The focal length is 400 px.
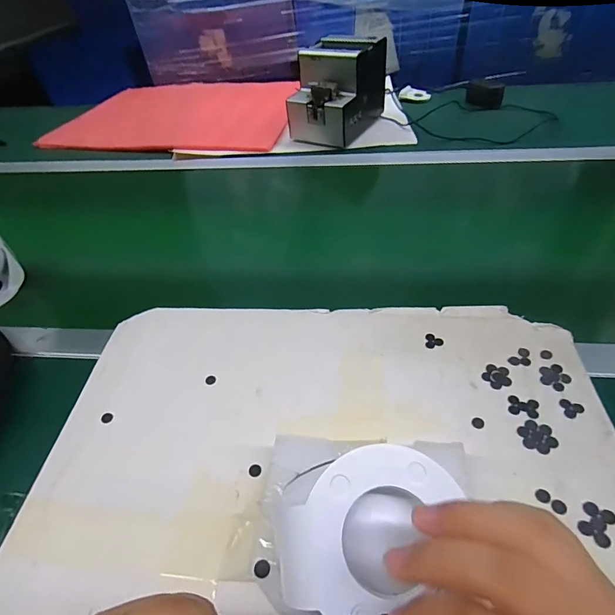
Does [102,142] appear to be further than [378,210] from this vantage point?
No

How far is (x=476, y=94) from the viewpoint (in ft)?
2.862

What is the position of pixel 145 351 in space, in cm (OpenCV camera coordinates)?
(-17.8, 4.8, 43.5)

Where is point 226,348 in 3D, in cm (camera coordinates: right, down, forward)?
(-8.8, 4.5, 42.8)

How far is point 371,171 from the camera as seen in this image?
127.5cm

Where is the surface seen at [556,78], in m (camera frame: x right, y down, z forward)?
(0.642, -0.591, 1.027)

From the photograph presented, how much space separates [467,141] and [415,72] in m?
0.403

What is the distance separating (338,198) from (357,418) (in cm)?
105.6

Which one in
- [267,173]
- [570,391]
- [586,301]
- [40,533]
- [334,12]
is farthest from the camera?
[267,173]

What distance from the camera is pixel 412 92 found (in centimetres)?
93.1

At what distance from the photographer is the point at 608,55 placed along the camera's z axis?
966 millimetres

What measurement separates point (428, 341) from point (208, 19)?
1008 mm

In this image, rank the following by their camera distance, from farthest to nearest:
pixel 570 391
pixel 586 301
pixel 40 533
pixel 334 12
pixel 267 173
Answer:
1. pixel 267 173
2. pixel 334 12
3. pixel 586 301
4. pixel 570 391
5. pixel 40 533

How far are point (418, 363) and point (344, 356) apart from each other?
74 mm

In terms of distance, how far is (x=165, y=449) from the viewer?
14.35 inches

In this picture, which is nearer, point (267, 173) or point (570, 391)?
point (570, 391)

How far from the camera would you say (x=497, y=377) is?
0.383 metres

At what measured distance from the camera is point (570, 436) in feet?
1.108

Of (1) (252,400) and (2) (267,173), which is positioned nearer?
(1) (252,400)

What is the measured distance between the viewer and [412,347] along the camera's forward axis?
412mm

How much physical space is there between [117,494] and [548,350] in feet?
1.386

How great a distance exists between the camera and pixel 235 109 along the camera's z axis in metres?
1.033

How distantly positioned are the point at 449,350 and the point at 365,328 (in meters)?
0.088
